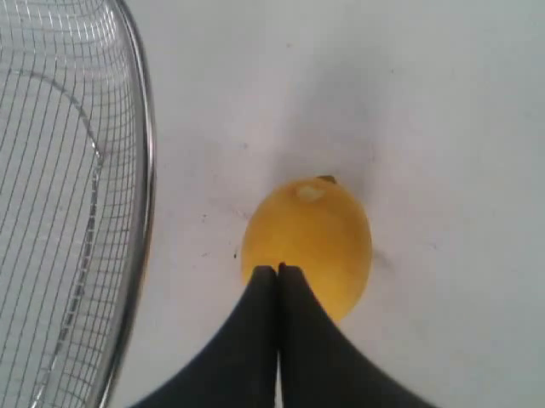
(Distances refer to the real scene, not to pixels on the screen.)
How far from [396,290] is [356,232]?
2.43 inches

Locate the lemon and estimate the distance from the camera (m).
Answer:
(310, 234), 0.160 m

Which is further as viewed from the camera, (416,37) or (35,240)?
(416,37)

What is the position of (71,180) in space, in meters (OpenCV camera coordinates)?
(-0.104, -0.002, 0.220)

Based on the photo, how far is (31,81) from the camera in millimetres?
235

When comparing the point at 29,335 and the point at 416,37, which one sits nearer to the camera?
the point at 29,335

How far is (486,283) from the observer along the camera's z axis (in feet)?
0.686

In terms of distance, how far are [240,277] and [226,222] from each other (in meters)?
0.029

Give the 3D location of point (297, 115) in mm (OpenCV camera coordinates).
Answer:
(15, -39, 233)

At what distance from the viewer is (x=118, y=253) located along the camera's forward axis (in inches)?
8.29

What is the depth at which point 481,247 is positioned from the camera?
8.42 inches

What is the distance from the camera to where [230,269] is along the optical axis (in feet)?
0.695

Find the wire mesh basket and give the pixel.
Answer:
(146, 170)

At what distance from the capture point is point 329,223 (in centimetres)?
16.2

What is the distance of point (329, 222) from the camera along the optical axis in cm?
16.2

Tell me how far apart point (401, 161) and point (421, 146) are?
0.014 meters

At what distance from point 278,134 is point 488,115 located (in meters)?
0.118

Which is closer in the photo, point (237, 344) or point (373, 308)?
point (237, 344)

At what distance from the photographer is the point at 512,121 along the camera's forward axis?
237mm
